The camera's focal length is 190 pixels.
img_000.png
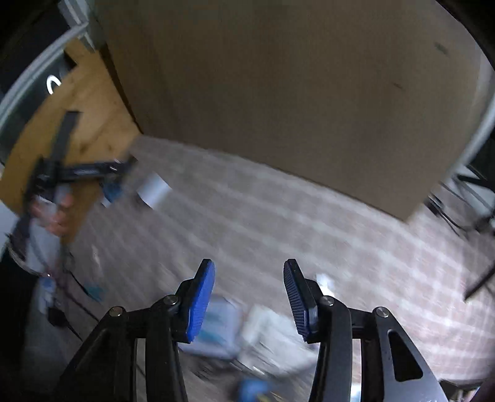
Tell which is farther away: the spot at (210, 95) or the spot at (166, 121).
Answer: The spot at (166, 121).
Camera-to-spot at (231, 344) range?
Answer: 155 mm.
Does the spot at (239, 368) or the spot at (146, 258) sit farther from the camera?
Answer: The spot at (146, 258).
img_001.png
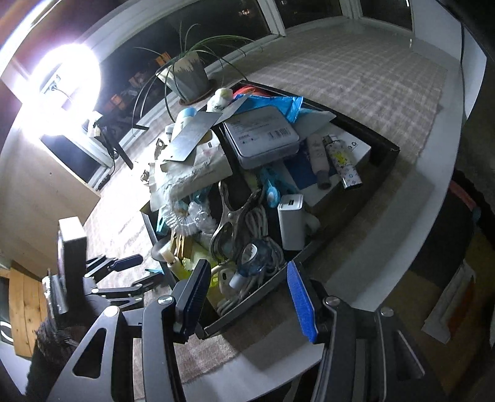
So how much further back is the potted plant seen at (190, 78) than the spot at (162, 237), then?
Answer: 151 mm.
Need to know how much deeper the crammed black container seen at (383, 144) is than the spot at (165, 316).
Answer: 114 mm.
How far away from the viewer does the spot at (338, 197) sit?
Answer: 210 mm.
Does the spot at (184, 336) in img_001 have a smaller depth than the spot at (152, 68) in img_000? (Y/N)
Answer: Y.
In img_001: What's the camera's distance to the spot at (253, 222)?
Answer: 190 mm.
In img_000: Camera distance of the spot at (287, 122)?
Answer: 191 mm.
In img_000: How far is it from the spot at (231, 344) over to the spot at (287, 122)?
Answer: 239 mm.
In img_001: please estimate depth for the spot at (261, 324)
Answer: 196 mm.
